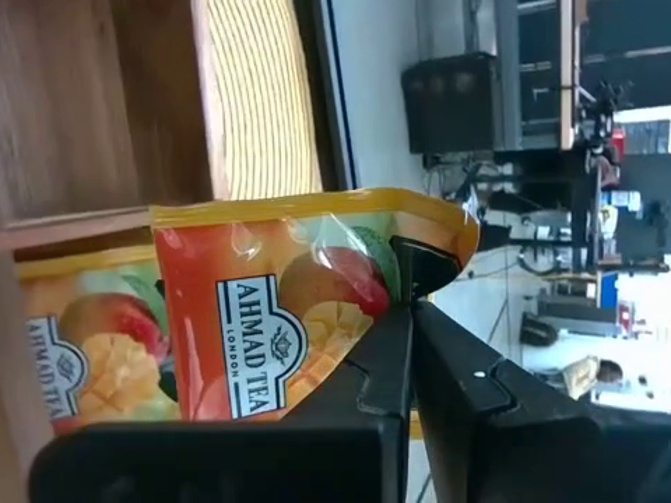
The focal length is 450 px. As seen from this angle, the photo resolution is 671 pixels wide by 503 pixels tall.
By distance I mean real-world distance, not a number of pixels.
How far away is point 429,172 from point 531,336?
109.32 inches

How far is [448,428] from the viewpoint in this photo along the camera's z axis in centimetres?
7.4

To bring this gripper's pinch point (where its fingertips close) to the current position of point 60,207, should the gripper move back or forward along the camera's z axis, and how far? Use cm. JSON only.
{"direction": "forward", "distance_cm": 4.9}

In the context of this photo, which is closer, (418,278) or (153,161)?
(418,278)

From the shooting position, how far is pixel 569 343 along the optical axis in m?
4.399

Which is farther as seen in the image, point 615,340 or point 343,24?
point 615,340

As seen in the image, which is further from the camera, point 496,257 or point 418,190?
point 496,257

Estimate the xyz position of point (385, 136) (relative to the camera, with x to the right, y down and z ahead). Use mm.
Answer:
(250, -571, 2231)

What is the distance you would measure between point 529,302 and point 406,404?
5.304 m

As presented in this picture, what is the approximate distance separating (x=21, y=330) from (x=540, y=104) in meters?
2.665

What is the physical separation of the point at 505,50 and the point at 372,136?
0.892m

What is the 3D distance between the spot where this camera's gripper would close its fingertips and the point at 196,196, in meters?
0.096

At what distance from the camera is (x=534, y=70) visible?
2334 mm

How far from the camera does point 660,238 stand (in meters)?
2.474

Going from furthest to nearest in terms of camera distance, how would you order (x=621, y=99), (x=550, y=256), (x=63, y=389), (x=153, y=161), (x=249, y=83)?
(x=550, y=256)
(x=621, y=99)
(x=249, y=83)
(x=153, y=161)
(x=63, y=389)

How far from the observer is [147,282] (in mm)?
133

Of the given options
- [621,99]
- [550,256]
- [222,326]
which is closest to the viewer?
[222,326]

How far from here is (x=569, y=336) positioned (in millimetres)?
4395

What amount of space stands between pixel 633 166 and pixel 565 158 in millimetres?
377

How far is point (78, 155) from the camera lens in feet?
0.529

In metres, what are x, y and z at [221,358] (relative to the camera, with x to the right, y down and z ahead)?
(-0.025, 0.023, 0.102)

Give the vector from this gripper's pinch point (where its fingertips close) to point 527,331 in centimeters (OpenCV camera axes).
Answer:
(202.9, 83.7, 455.4)

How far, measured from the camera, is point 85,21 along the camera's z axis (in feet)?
0.530

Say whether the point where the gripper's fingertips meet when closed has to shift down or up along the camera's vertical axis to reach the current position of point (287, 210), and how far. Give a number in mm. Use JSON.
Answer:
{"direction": "up", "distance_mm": 27}

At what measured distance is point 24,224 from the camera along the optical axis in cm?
11.6

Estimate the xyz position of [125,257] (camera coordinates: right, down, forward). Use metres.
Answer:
(-0.058, 0.002, 0.132)

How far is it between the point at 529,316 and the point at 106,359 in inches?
204.61
